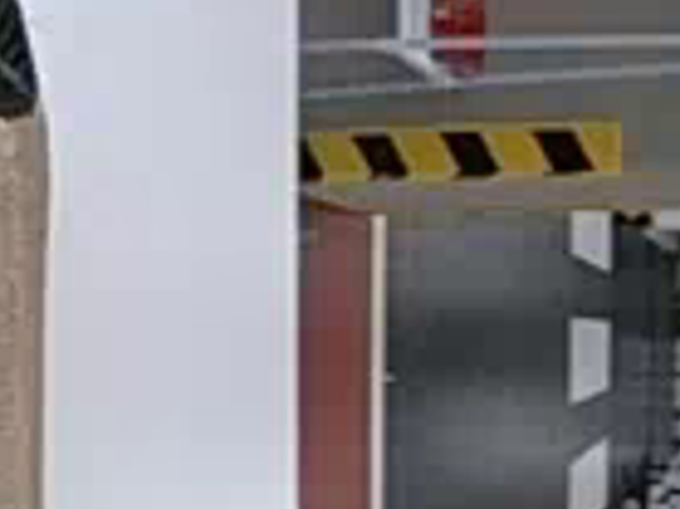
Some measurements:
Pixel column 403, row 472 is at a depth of 3.4 m.
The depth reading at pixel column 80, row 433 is 0.4 m.
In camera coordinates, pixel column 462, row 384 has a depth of 4.1 m.
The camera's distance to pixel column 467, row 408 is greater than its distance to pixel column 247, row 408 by 3.6 m.
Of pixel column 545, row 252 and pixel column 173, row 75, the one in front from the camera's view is pixel column 173, row 75.
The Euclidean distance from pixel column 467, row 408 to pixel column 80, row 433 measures 3.8 m.
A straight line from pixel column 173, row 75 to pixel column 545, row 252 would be 5.3 m long.
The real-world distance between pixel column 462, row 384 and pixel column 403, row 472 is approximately 0.8 m.
